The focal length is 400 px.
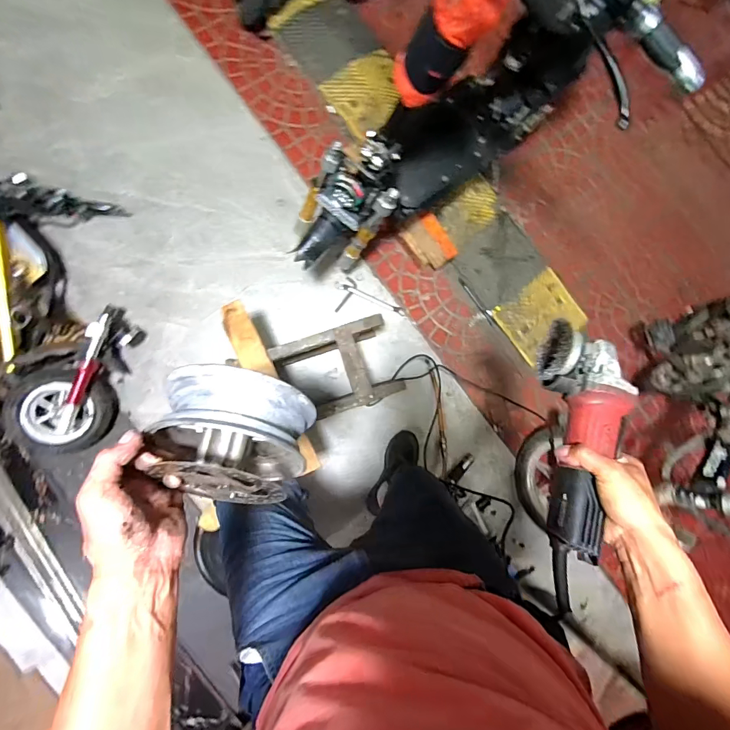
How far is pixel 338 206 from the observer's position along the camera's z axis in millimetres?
926

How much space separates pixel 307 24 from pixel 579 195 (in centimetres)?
113.9

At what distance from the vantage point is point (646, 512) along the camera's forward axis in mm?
425

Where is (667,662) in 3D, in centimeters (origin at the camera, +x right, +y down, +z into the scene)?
(27.3, 26.9, 36.5)

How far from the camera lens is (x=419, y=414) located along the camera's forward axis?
1324mm

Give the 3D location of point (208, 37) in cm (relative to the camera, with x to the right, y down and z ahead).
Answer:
(-50.9, -106.4, 131.1)

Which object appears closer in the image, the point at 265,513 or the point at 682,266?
the point at 265,513

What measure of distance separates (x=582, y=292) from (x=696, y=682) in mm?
1377

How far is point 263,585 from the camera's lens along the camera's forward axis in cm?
58.0

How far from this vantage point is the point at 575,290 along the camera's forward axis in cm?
150.2

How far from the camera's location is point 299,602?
53.5cm

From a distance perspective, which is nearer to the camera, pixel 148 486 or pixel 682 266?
pixel 148 486

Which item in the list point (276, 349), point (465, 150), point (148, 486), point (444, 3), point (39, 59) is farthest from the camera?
point (39, 59)

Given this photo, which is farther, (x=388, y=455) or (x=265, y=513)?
(x=388, y=455)

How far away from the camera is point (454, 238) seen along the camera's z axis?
1404 mm

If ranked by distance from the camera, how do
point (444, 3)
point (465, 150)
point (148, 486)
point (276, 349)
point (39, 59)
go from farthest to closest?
point (39, 59) > point (465, 150) > point (276, 349) > point (444, 3) > point (148, 486)

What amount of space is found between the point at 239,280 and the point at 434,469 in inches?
35.42

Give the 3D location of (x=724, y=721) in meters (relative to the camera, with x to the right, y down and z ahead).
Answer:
(0.284, 0.282, 0.319)

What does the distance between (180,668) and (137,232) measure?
1.353m

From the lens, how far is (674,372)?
4.082 ft

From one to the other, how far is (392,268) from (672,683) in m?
1.207

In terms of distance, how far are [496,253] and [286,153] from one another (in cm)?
79.9

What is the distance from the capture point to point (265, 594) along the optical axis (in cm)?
57.2
